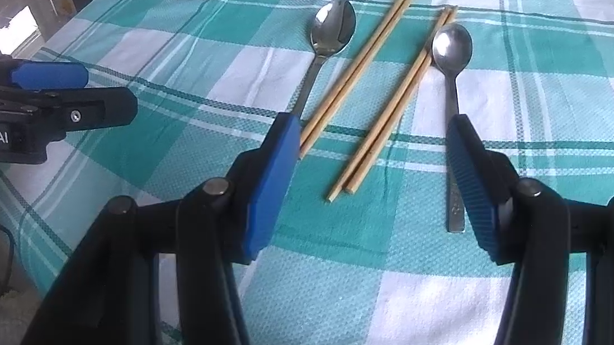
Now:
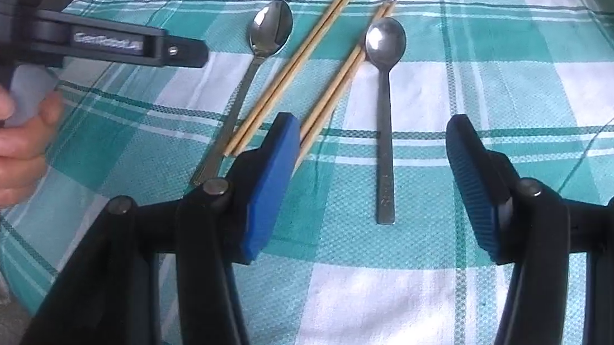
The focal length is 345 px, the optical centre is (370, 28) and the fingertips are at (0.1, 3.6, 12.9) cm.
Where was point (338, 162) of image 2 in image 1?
[408, 168]
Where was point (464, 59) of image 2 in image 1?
[527, 70]
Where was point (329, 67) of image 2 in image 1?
[395, 71]
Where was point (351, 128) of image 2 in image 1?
[420, 134]
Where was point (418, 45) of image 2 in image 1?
[481, 52]
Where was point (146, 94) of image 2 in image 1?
[197, 87]
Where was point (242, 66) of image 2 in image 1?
[303, 64]
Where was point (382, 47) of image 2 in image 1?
[449, 53]
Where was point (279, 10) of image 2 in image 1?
[342, 8]
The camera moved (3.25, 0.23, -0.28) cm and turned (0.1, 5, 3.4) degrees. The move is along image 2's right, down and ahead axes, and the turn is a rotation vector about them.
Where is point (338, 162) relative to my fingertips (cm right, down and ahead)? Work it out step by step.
Same point in image 1: (408, 168)
Lens distortion: too large to triangulate
Estimated depth ≈ 21.4 cm
Right of the camera ≈ -2.1 cm
Down from the camera ≈ 8.8 cm
From the fingertips = (right, down, depth) - fingertips = (-2.1, 8.8, 21.4) - (0.1, 3.6, 12.9) = (-2.2, 5.2, 8.5) cm
Between the fingers? no
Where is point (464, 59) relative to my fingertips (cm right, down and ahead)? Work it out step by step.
Same point in image 1: (527, 70)
Lens distortion: too large to triangulate
Estimated depth ≈ 29.4 cm
Right of the camera ≈ 8.3 cm
Down from the camera ≈ 2.7 cm
From the fingertips = (right, down, depth) - fingertips = (8.3, 2.7, 29.4) - (0.1, 3.6, 12.9) = (8.2, -0.9, 16.5) cm
Between the fingers? no
